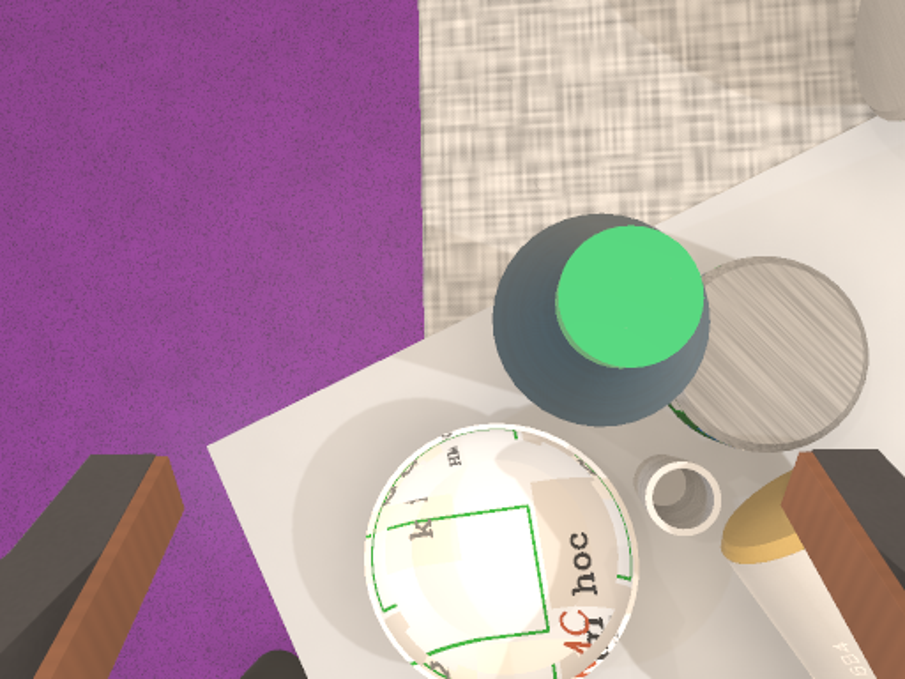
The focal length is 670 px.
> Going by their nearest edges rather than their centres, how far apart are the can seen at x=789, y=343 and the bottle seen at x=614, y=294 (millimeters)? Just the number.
7
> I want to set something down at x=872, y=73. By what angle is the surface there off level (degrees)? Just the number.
90
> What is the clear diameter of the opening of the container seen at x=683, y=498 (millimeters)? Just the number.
25
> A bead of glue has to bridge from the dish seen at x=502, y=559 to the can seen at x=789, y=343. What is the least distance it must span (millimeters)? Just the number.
44
